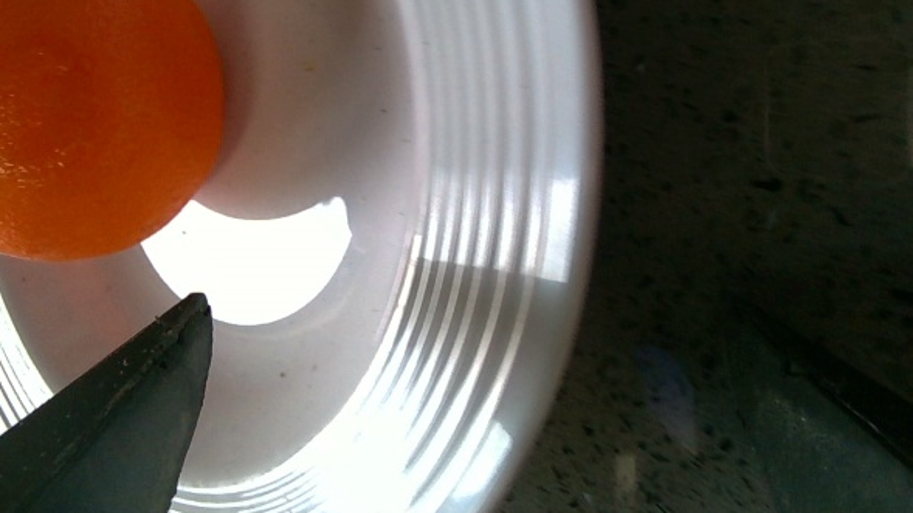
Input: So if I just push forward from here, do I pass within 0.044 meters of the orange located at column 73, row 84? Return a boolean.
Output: False
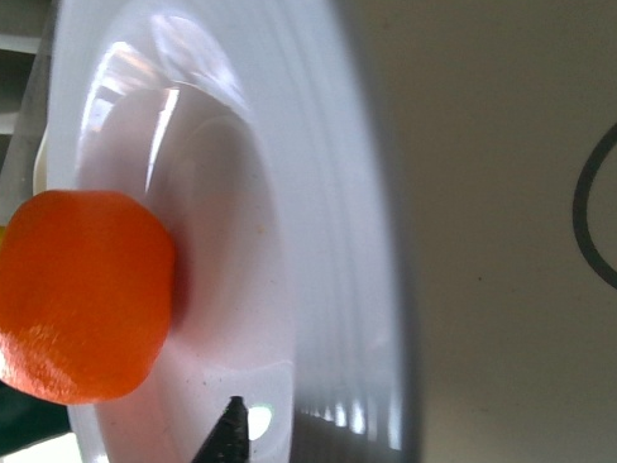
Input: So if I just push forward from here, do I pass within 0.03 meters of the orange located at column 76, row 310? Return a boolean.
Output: False
